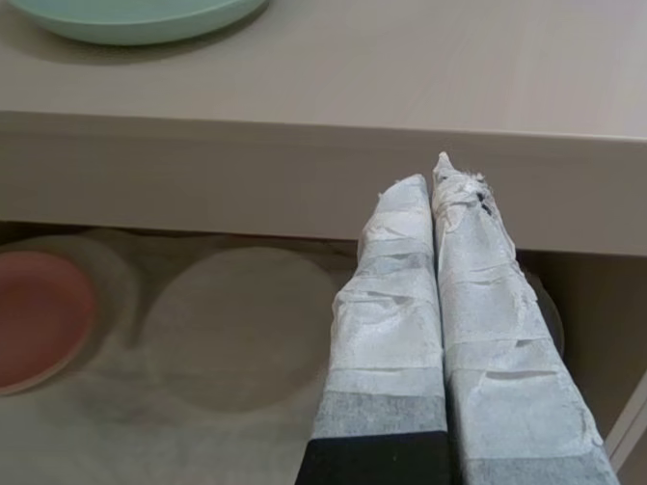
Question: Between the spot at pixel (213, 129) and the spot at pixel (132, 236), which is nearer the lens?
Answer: the spot at pixel (213, 129)

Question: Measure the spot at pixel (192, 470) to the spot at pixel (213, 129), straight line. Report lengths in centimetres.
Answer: ~48.4 cm

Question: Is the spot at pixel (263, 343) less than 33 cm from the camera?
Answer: no

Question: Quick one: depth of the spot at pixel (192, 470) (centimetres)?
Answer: ~70.4 cm

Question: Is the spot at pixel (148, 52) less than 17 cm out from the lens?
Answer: no

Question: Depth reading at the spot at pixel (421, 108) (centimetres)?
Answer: ~34.2 cm

